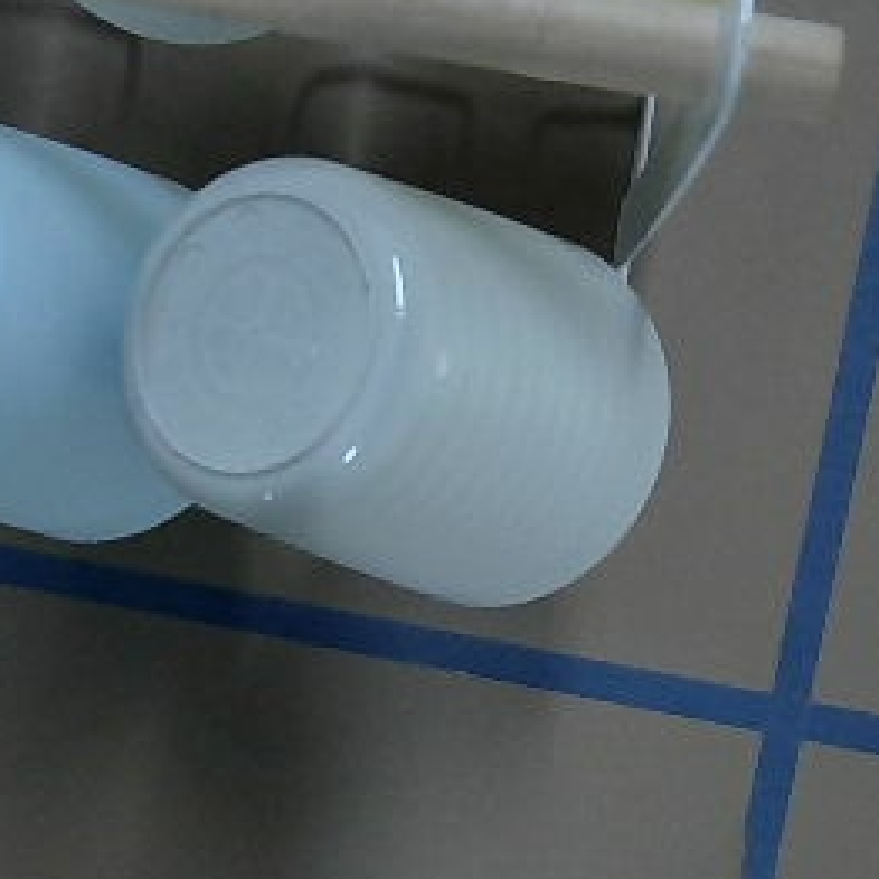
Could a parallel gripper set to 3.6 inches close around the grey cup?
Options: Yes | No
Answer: Yes
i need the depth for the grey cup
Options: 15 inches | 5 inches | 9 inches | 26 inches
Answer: 9 inches
